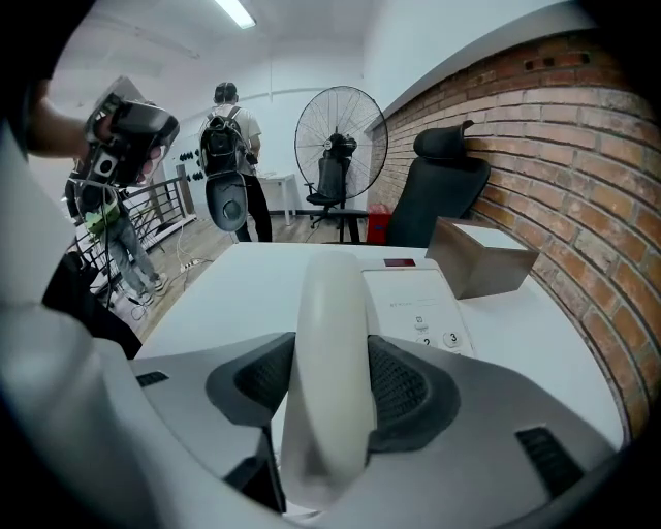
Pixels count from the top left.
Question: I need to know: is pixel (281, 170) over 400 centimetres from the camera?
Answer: no

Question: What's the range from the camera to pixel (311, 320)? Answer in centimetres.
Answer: That's 9.9 centimetres.

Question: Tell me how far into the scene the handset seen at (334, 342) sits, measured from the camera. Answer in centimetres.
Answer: Estimated at 9.0 centimetres.

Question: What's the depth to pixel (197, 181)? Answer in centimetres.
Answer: Close to 257.6 centimetres.

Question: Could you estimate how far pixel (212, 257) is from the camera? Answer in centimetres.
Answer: About 167.9 centimetres from the camera.

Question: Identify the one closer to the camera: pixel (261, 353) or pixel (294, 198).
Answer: Pixel (261, 353), it seems.

